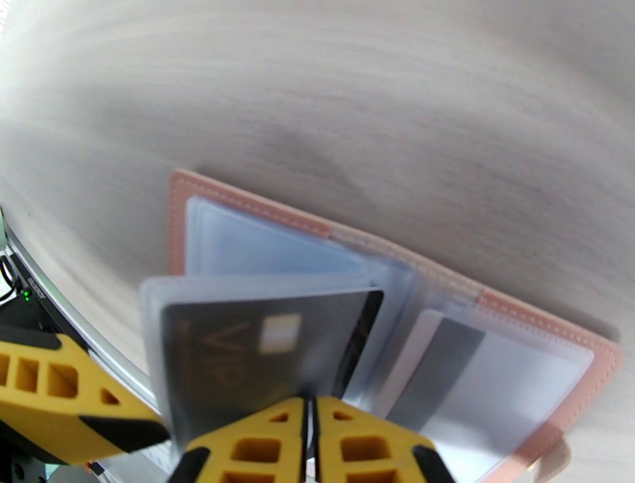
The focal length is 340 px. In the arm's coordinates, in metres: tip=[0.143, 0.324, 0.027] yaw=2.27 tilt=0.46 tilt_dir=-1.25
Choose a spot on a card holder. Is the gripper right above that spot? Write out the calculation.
Card holder: pixel (545, 345)
Spot straight below the gripper: (339, 387)
Gap right in the image ≈ 0.060 m
Gap up in the image ≈ 0.025 m
Image right, in the arm's axes = (cos(yaw), sin(yaw)) = (cos(2.27), sin(2.27)) = (-0.644, 0.765)
Image up, in the arm's axes = (-sin(yaw), cos(yaw)) = (-0.765, -0.644)
Move = gap right × image right + gap up × image up = 0.060 × (-0.644, 0.765) + 0.025 × (-0.765, -0.644) = (-0.058, 0.030) m
New position = tip + move = (0.143, 0.324) + (-0.058, 0.030) = (0.085, 0.354) m
Distance to move = √((-0.058)² + 0.030²) = 0.065 m
Lined up (within 0.02 m)? 0.065 ≥ 0.02, so no
